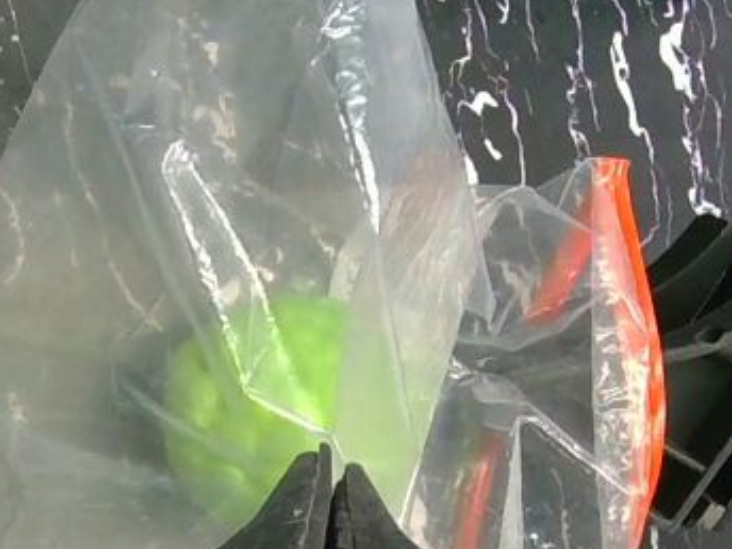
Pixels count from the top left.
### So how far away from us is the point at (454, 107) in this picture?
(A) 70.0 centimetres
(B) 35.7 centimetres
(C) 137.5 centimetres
(B) 35.7 centimetres

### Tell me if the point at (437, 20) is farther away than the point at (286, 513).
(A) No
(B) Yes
(B) Yes

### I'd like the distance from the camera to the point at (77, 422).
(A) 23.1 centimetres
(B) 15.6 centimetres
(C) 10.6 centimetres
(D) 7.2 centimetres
(A) 23.1 centimetres

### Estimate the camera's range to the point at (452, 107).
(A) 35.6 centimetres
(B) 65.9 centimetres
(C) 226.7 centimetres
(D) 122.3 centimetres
(A) 35.6 centimetres

